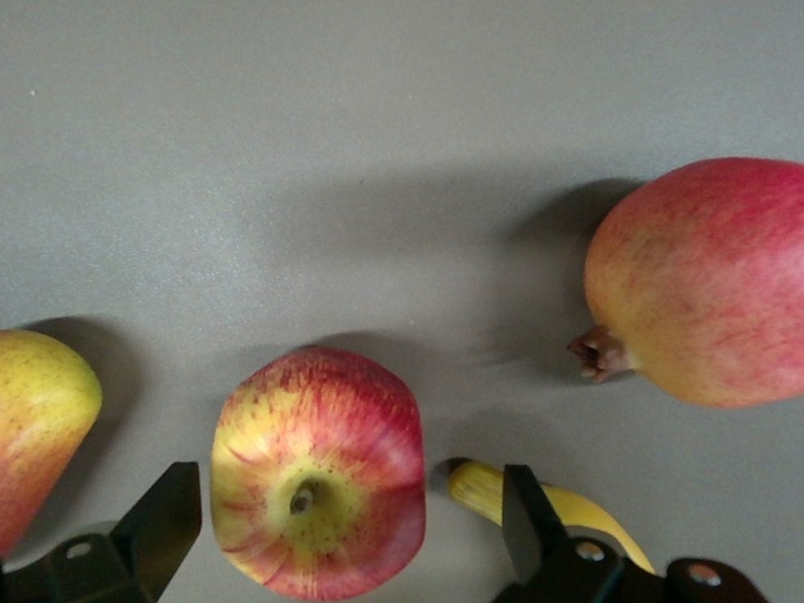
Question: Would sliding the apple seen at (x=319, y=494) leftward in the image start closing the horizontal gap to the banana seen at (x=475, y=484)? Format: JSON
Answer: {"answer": "no"}

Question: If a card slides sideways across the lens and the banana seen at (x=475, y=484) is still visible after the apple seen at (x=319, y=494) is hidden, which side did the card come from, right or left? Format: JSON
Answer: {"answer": "left"}

